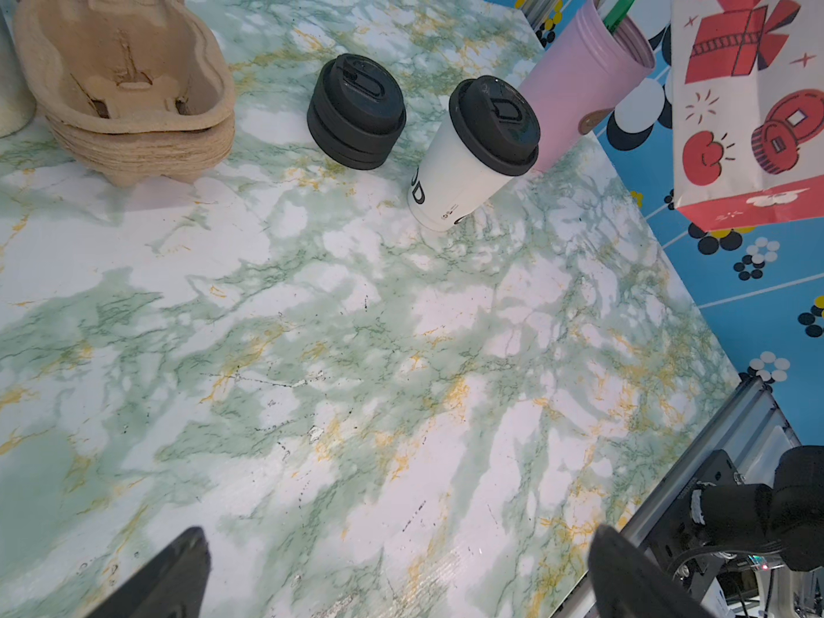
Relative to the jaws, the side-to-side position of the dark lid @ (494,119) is three inches right.
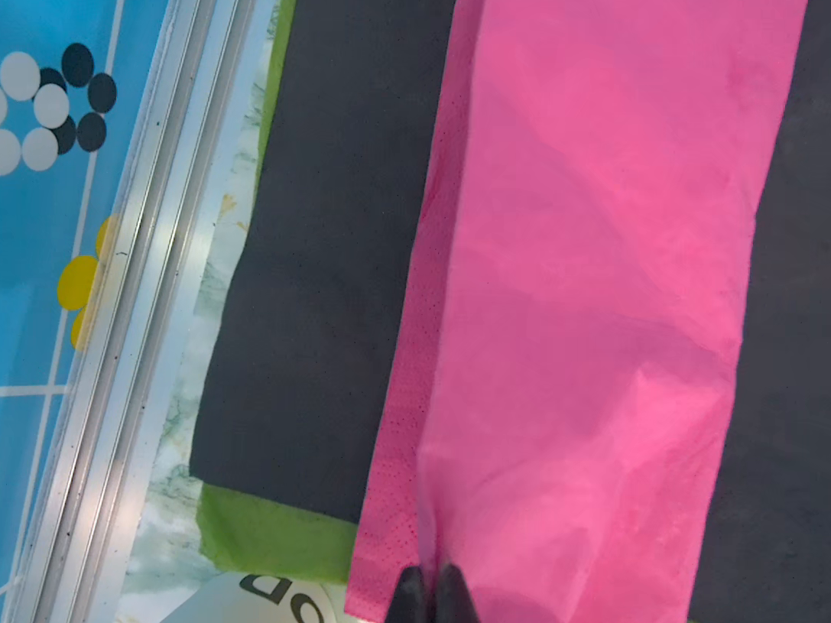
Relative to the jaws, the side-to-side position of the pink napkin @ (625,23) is two inches right.
